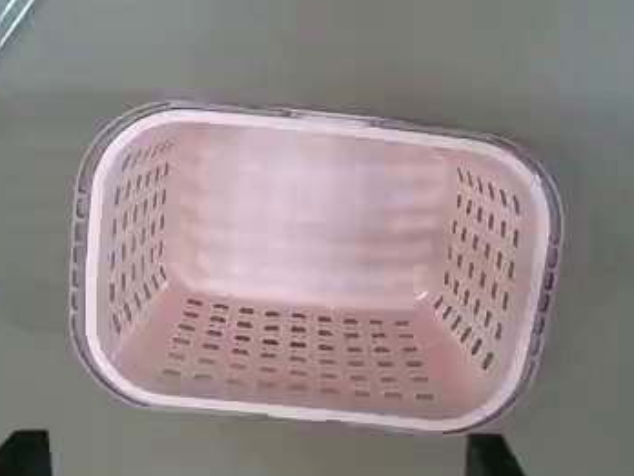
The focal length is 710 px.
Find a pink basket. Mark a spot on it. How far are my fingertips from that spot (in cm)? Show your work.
Where the fingertips would meet: at (262, 444), depth: about 15.6 cm
Pink basket: at (316, 263), depth: about 61.3 cm
Ahead = object depth - fingertip depth = 61.3 - 15.6 = 45.7 cm
Right of the fingertips: about 2.2 cm
Down from the fingertips: about -0.8 cm
Distance = sqrt(ahead^2 + right^2 + down^2) = sqrt(45.7^2 + 2.2^2 + (-0.8)^2) = 45.8 cm
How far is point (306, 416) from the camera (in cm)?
46.5
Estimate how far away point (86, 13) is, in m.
0.572
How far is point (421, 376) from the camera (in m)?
0.519
